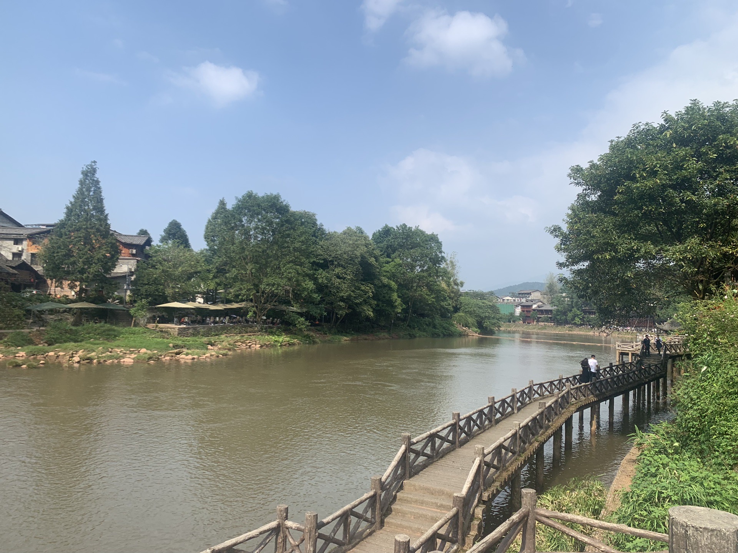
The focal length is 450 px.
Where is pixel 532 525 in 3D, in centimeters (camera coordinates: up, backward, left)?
(-345, -621, -227)

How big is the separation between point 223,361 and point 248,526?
1026 inches

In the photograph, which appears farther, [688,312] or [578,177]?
[578,177]

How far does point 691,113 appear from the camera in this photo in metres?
20.4

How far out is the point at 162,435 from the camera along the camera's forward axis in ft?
56.7

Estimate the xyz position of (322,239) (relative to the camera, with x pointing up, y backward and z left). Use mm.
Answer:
(4892, -59719, 6172)

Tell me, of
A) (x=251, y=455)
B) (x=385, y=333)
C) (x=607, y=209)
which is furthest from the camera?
(x=385, y=333)

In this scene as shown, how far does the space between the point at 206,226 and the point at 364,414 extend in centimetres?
5554

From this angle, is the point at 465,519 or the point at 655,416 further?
the point at 655,416

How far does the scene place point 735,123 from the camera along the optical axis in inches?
757

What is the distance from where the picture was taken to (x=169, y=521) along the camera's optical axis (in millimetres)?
11203

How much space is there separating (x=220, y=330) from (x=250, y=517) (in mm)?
35212

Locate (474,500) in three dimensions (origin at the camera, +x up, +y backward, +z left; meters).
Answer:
(-4.87, -9.73, -2.29)

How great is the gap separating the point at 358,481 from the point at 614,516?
707 cm

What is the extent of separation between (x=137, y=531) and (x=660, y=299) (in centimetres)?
2760

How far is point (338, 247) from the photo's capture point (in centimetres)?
5569

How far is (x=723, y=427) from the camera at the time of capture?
34.4 ft

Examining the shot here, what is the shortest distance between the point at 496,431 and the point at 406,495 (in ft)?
18.4

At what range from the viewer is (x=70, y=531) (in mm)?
10516

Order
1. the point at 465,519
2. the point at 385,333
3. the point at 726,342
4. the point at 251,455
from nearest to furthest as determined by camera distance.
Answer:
the point at 465,519
the point at 726,342
the point at 251,455
the point at 385,333

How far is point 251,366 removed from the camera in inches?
1314

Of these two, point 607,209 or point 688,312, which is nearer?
point 688,312

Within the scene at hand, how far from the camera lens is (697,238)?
17875 millimetres
